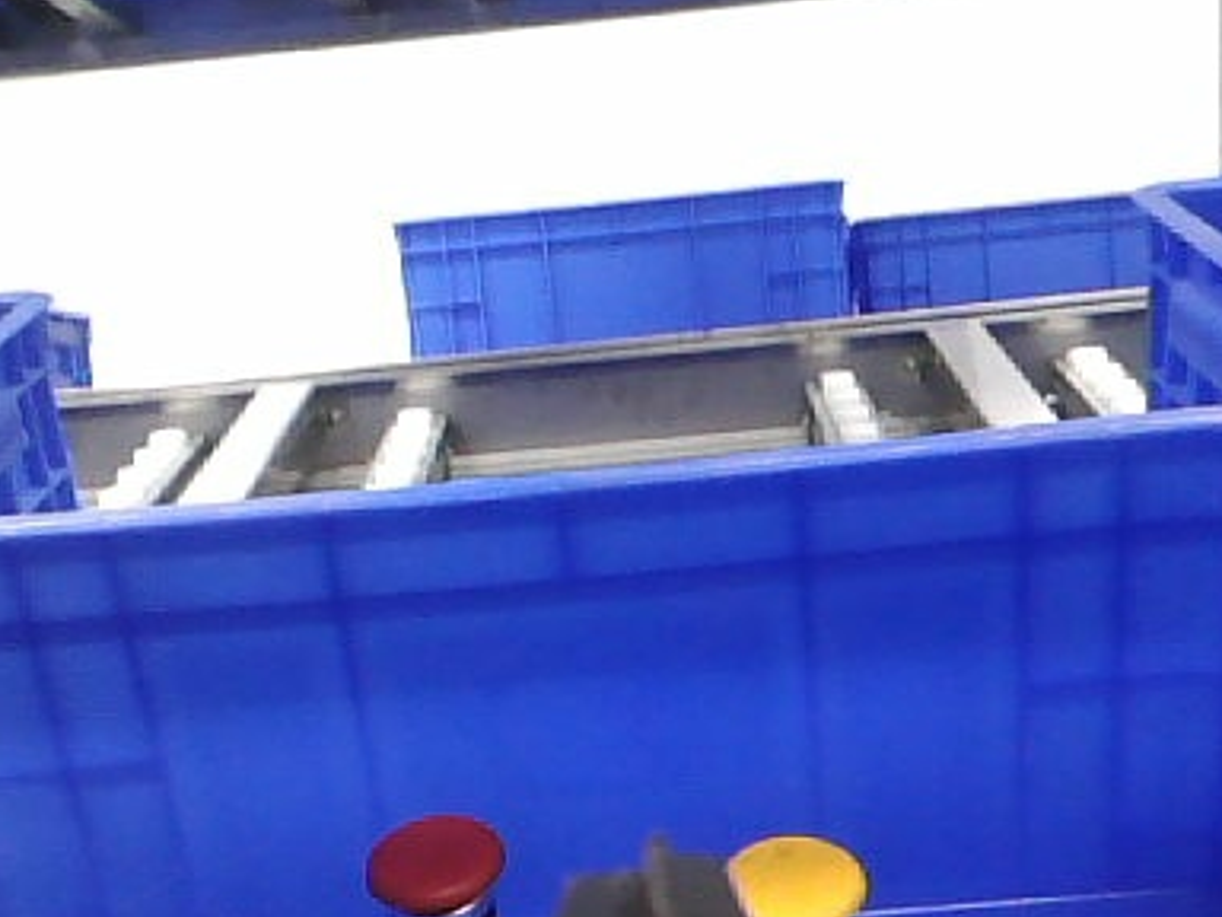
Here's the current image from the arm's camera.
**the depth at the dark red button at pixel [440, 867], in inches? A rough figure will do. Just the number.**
17

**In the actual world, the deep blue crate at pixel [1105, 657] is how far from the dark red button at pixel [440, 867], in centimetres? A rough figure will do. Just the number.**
21

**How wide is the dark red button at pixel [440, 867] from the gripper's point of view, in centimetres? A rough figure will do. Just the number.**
4

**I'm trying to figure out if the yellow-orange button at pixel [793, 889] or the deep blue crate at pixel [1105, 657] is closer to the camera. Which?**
yellow-orange button

